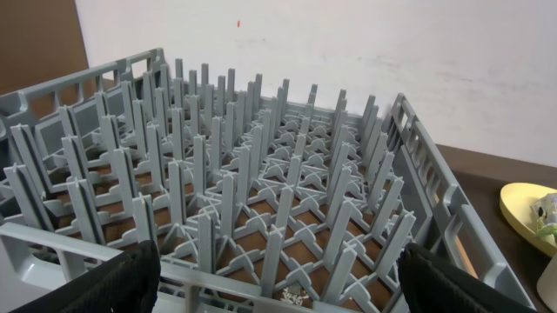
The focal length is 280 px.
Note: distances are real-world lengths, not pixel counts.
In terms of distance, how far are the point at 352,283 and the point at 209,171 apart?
22.0 cm

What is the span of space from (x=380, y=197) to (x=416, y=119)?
0.434 feet

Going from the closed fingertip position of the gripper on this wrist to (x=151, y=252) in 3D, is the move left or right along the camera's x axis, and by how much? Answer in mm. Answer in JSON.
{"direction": "left", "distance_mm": 41}

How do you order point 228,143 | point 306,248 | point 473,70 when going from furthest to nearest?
point 473,70
point 228,143
point 306,248

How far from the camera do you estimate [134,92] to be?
489mm

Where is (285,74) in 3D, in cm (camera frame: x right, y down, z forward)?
(0.8, -16.9, 57.9)

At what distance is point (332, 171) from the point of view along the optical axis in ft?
1.356

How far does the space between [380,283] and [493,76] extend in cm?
46.9

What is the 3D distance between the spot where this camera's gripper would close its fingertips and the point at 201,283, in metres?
0.083

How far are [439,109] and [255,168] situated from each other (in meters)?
0.414

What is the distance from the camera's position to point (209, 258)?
0.232 metres

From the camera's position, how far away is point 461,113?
0.560 m

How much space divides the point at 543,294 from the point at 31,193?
51.0cm

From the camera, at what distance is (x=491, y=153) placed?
58.8 cm

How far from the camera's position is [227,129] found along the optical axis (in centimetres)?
43.0

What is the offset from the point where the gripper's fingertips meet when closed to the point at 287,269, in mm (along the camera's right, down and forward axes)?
(7, 77, 182)

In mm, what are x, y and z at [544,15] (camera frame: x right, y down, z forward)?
(433, -233, 462)

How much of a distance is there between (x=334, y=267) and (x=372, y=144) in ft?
0.977

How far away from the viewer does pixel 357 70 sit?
1.815ft

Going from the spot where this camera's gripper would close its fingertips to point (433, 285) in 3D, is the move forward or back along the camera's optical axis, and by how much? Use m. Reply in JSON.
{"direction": "back", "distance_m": 0.019}

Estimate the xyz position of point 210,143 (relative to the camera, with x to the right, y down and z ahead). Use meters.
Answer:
(-0.110, -0.020, 0.438)

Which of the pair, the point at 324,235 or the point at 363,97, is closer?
the point at 324,235

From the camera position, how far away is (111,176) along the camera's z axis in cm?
34.9

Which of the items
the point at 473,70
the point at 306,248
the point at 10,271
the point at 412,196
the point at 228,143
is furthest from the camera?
the point at 473,70

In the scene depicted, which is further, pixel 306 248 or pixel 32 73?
pixel 32 73

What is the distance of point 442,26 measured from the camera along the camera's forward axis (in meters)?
0.493
